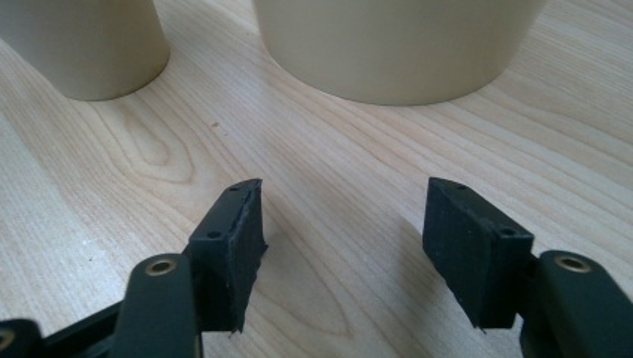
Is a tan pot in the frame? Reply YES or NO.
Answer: YES
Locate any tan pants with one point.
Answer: no tan pants in view
